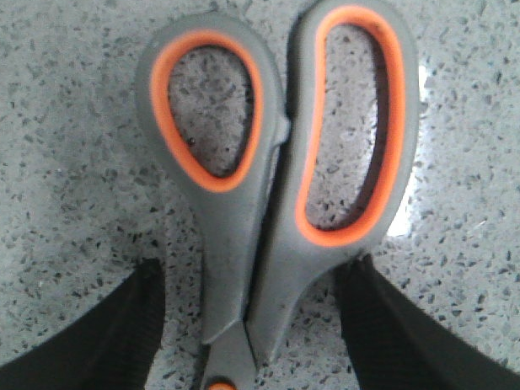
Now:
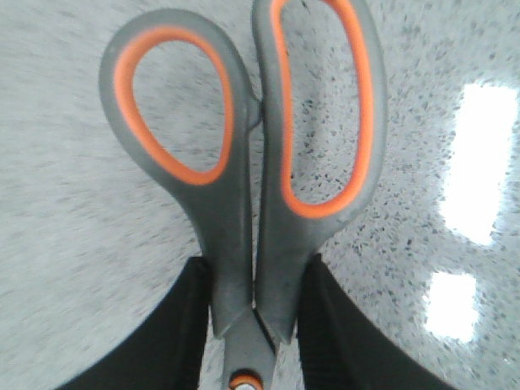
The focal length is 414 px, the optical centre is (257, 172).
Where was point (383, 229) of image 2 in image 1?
[436, 280]
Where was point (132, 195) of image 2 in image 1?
out of view
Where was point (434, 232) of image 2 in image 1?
[515, 276]
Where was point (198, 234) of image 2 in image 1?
moved
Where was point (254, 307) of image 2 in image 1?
moved
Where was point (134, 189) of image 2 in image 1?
[1, 248]
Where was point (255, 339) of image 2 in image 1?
moved
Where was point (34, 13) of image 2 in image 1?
out of view
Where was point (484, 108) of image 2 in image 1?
out of view
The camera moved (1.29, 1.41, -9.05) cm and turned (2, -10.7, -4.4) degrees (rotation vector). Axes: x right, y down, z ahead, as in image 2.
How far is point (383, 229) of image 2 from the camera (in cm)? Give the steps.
Same point in image 1: (436, 280)
Lens distortion: small
Corrected for the turn = (436, 280) rotated by (-2, 10.7, 4.4) degrees = (529, 326)
Shift in x = 529 - 383 = 146 px
Pixels from centre = 529 - 257 = 272 px
Depth = (focal length * move right - pixels from centre * move ahead) / shift = (414 * 1.29 - 272 * (-9.05)) / 146 = (534.06 - (-2461.6)) / 146 = 2995.66 / 146 = 20.5 cm
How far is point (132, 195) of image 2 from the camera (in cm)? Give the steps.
Same point in image 1: out of view, so can't triangulate
Estimated depth ≈ 23.5 cm
